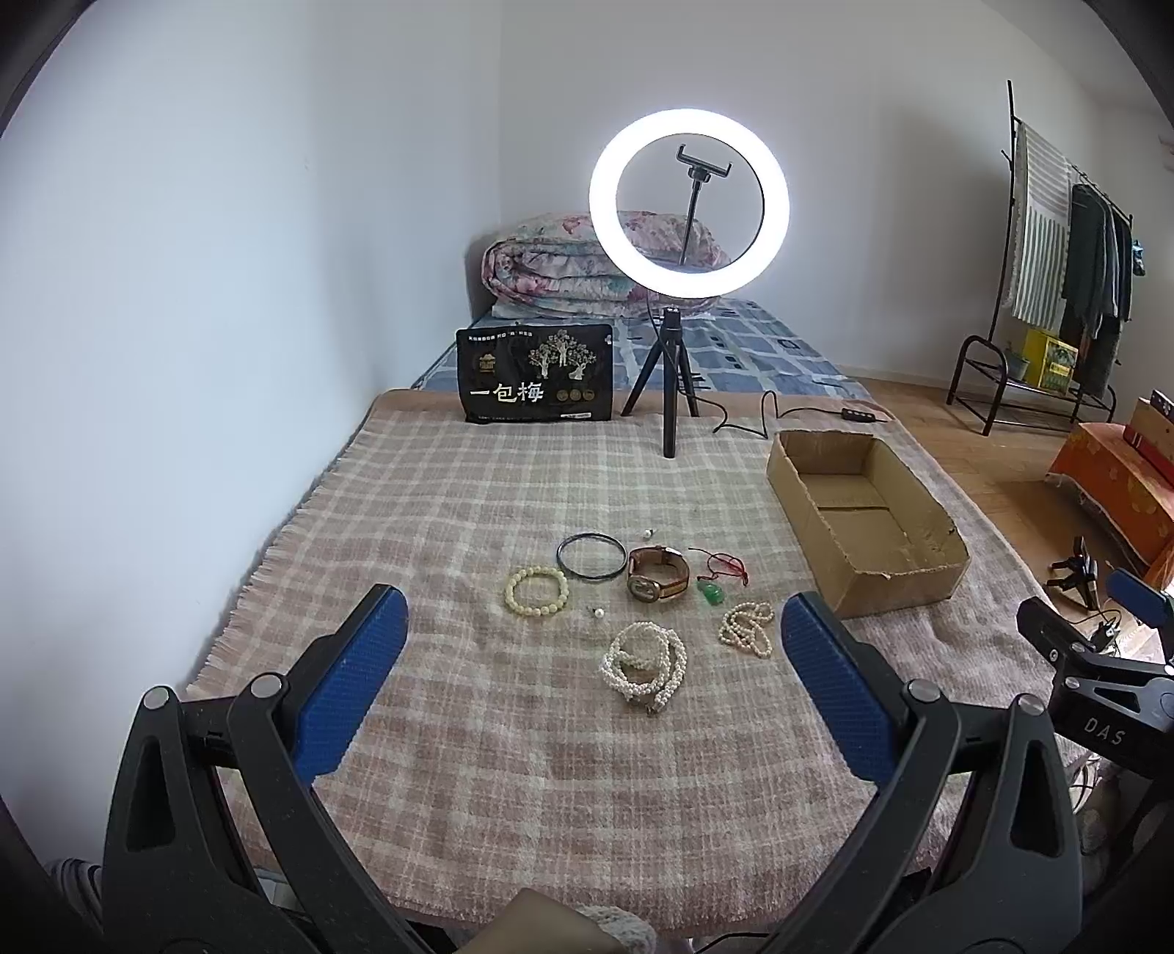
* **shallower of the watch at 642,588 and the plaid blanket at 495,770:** the plaid blanket
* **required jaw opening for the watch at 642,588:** 6 cm
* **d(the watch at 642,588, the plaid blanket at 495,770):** 20 cm
